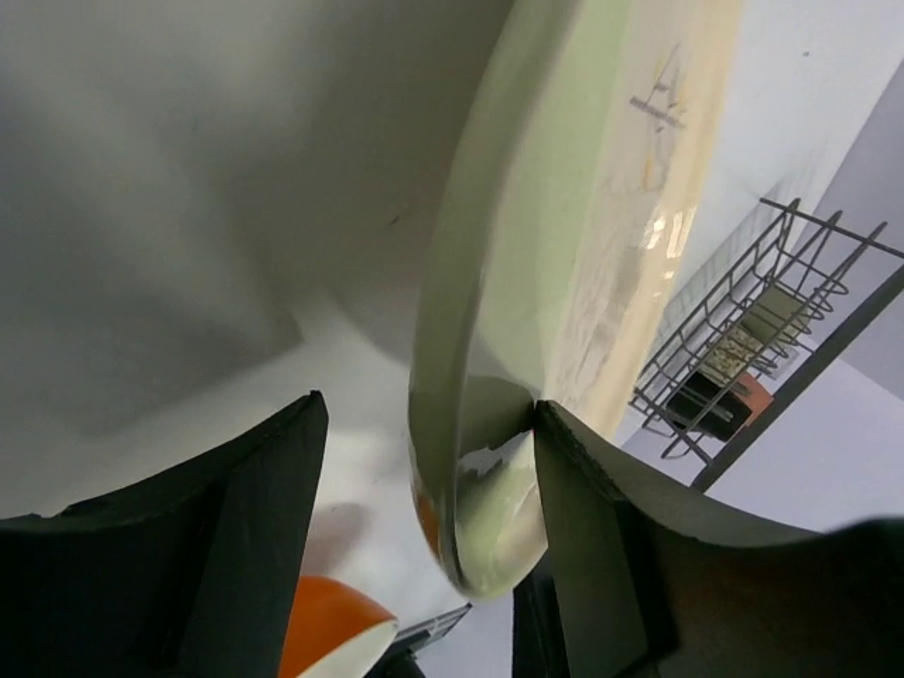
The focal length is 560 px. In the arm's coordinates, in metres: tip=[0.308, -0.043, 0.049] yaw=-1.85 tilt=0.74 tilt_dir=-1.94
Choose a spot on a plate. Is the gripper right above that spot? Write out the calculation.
Plate: at (528, 243)
Spot straight below the gripper: (339, 318)
Error right in the picture ≈ 0.024 m
Error up in the picture ≈ 0.051 m
Picture right, in the arm's axes = (cos(yaw), sin(yaw)) = (cos(-1.85), sin(-1.85)) = (-0.276, -0.961)
Picture up, in the arm's axes = (-sin(yaw), cos(yaw)) = (0.961, -0.276)
Move = error right · picture right + error up · picture up = 0.024 · (-0.276, -0.961) + 0.051 · (0.961, -0.276) = (0.042, -0.037) m
Goal = tip + move = (0.308, -0.043) + (0.042, -0.037) = (0.350, -0.080) m
Length of the move = √(0.042² + (-0.037)²) = 0.056 m
Lined up (within 0.02 m)? 0.056 ≥ 0.02, so no
